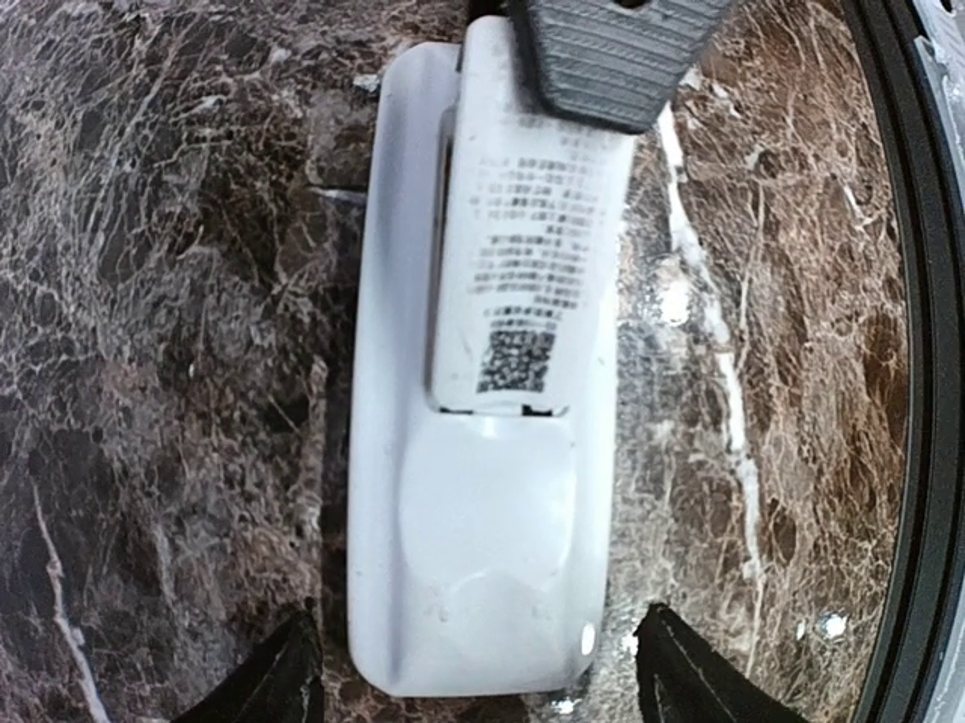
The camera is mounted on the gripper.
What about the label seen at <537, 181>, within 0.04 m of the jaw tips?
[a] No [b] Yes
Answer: [a] No
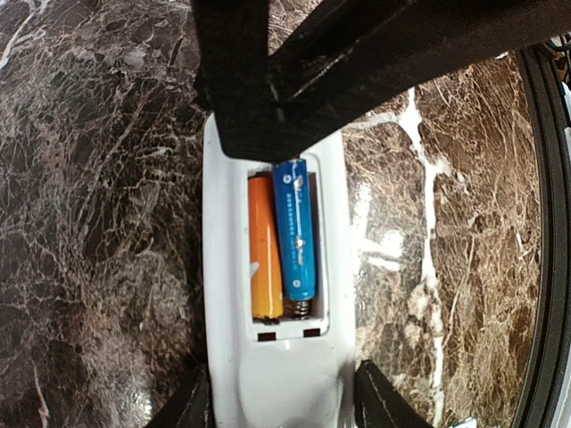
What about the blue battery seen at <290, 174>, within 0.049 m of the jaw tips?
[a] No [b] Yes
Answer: [a] No
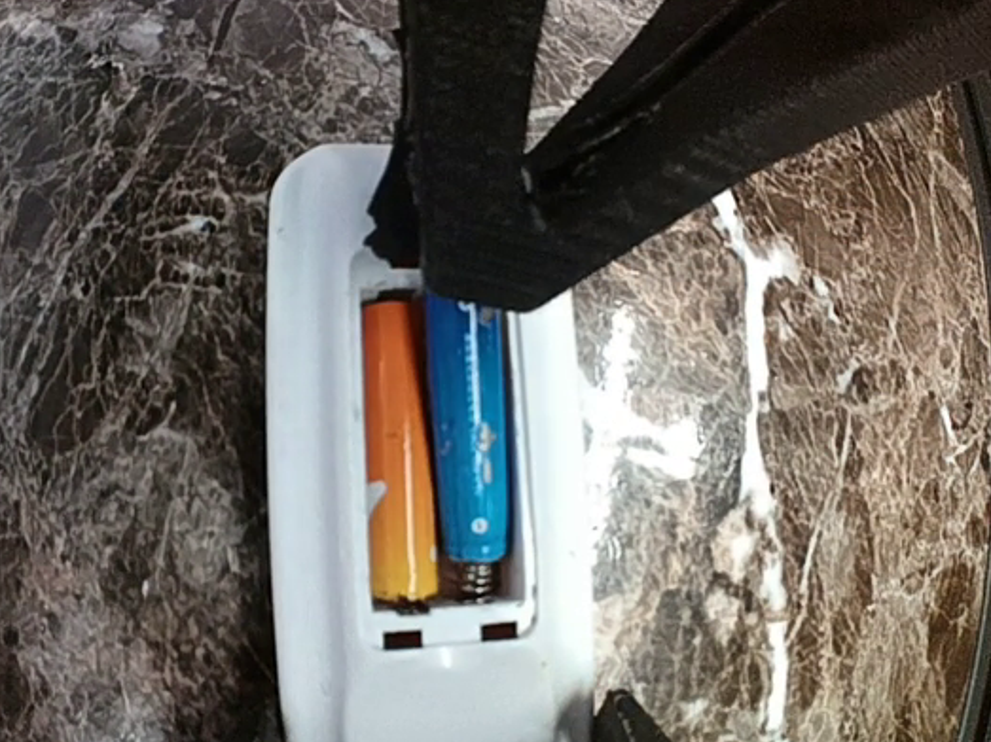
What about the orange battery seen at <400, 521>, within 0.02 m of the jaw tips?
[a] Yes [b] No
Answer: [b] No
